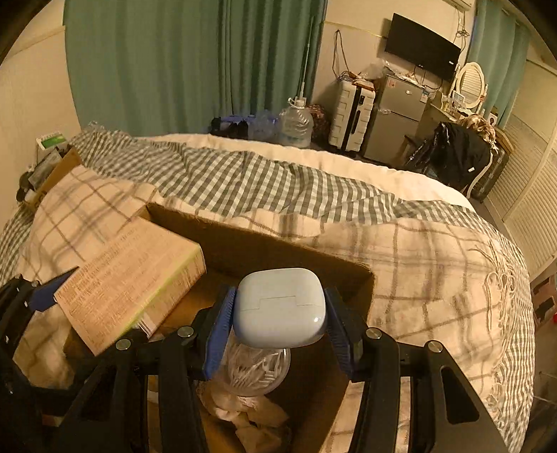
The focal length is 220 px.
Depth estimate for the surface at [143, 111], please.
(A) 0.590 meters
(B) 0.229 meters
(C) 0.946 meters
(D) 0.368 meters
(C)

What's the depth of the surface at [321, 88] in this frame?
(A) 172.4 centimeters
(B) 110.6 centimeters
(A)

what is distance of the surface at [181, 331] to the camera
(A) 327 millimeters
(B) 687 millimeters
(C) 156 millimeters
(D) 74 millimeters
(D)

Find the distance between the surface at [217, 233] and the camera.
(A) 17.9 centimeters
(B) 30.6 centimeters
(A)

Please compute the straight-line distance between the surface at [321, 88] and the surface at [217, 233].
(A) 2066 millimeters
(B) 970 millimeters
(A)

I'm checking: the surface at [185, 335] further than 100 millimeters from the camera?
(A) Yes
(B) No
(B)

